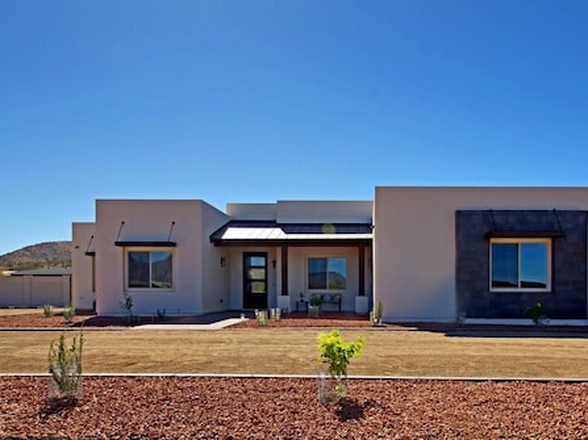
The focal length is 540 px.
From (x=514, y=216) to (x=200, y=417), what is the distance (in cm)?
1288

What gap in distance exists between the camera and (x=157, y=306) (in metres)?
18.5

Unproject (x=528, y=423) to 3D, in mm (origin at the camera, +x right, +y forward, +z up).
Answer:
(2363, 5262, -2061)

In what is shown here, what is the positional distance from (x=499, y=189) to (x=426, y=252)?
9.65 ft

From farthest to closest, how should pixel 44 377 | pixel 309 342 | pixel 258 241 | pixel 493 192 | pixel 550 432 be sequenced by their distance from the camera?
pixel 258 241 > pixel 493 192 > pixel 309 342 > pixel 44 377 > pixel 550 432

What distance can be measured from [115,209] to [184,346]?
29.8 feet

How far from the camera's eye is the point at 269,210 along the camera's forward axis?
22239 mm

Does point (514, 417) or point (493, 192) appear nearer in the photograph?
point (514, 417)

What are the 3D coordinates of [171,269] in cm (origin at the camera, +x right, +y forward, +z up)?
(-412, 1858, -170)

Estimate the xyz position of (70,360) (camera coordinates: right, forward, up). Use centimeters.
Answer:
(-258, 645, -163)

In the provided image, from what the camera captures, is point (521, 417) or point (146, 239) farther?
point (146, 239)

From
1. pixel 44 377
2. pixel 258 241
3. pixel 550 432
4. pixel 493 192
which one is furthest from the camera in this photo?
pixel 258 241

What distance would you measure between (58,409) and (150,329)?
27.9ft

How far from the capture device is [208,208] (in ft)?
63.9

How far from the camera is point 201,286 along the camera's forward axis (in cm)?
1840

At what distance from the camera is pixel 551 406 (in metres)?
5.81

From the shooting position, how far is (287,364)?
8706mm

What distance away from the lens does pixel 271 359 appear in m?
9.28

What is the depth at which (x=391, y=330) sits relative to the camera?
14014 mm

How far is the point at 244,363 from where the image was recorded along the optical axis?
8878 mm

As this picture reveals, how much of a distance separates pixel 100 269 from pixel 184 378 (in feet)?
41.0

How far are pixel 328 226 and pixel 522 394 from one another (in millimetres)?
13956
